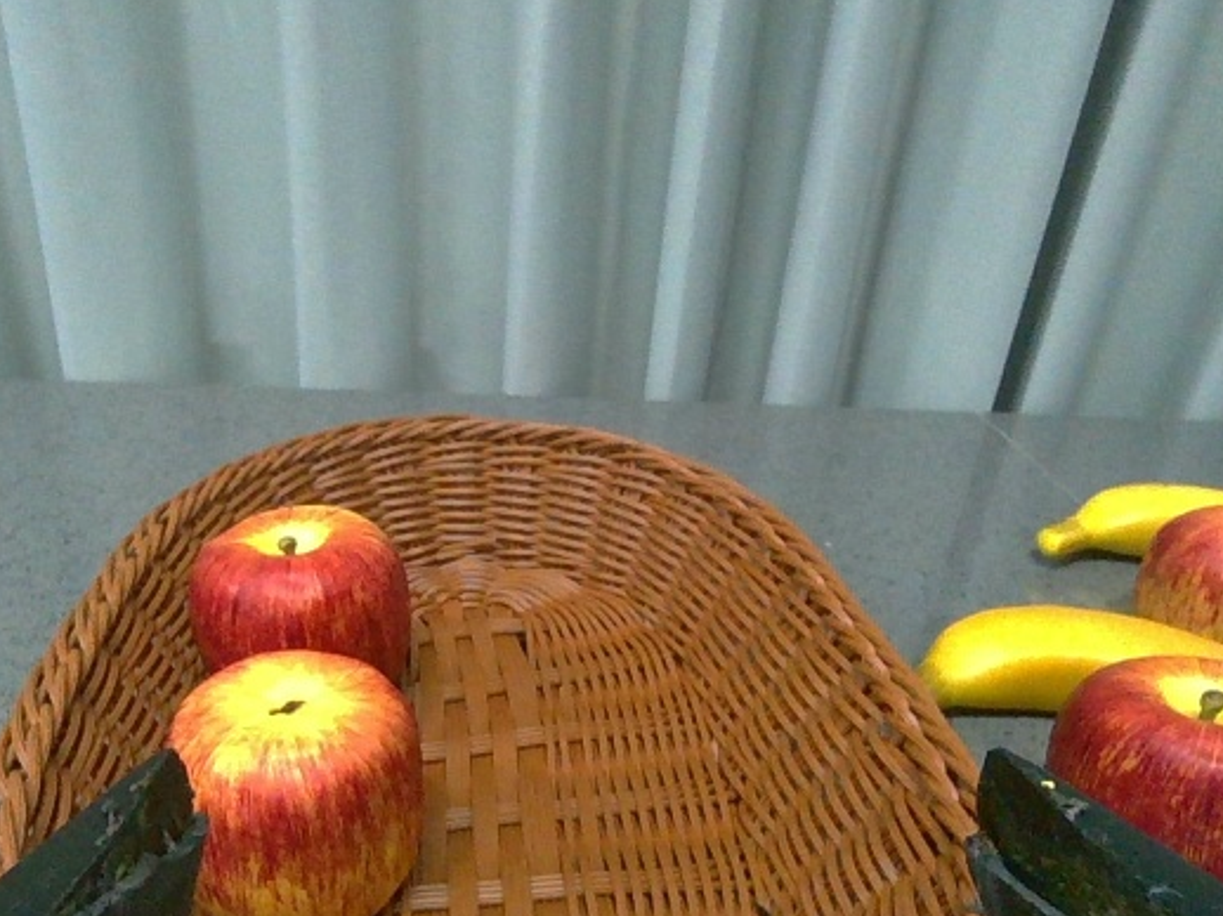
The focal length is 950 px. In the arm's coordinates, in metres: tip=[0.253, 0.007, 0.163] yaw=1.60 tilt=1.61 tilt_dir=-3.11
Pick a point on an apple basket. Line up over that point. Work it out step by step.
Apple basket: at (690, 895)
Going straight down, the gripper lands: below the picture
Offset right in the picture ≈ 0.054 m
Offset up in the picture ≈ 0.109 m
Picture right, in the arm's axes = (cos(yaw), sin(yaw)) = (cos(1.60), sin(1.60)) = (-0.029, 1.000)
Picture up, in the arm's axes = (-sin(yaw), cos(yaw)) = (-1.000, -0.029)
Move = offset right × picture right + offset up × picture up = 0.054 × (-0.029, 1.000) + 0.109 × (-1.000, -0.029) = (-0.111, 0.051) m
Target = tip + move = (0.253, 0.007) + (-0.111, 0.051) = (0.142, 0.058) m
Distance to move = √((-0.111)² + 0.051²) = 0.122 m
Lined up before moving (within 0.02 m)? 0.122 ≥ 0.02, so no
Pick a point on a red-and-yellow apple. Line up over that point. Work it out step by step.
Red-and-yellow apple: at (303, 577)
Going straight down, the gripper lands: below the picture
Offset right in the picture ≈ -0.060 m
Offset up in the picture ≈ 0.172 m
Picture right, in the arm's axes = (cos(yaw), sin(yaw)) = (cos(1.60), sin(1.60)) = (-0.029, 1.000)
Picture up, in the arm's axes = (-sin(yaw), cos(yaw)) = (-1.000, -0.029)
Move = offset right × picture right + offset up × picture up = -0.060 × (-0.029, 1.000) + 0.172 × (-1.000, -0.029) = (-0.170, -0.065) m
Target = tip + move = (0.253, 0.007) + (-0.170, -0.065) = (0.083, -0.058) m
Distance to move = √((-0.170)² + (-0.065)²) = 0.182 m
Lined up before moving (within 0.02 m)? 0.182 ≥ 0.02, so no
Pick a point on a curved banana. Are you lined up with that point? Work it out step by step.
Curved banana: at (1021, 659)
Going straight down, the gripper lands: below the picture
Offset right in the picture ≈ 0.194 m
Offset up in the picture ≈ 0.207 m
Picture right, in the arm's axes = (cos(yaw), sin(yaw)) = (cos(1.60), sin(1.60)) = (-0.029, 1.000)
Picture up, in the arm's axes = (-sin(yaw), cos(yaw)) = (-1.000, -0.029)
Move = offset right × picture right + offset up × picture up = 0.194 × (-0.029, 1.000) + 0.207 × (-1.000, -0.029) = (-0.213, 0.188) m
Target = tip + move = (0.253, 0.007) + (-0.213, 0.188) = (0.040, 0.195) m
Distance to move = √((-0.213)² + 0.188²) = 0.284 m
Lined up (within 0.02 m)? 0.284 ≥ 0.02, so no
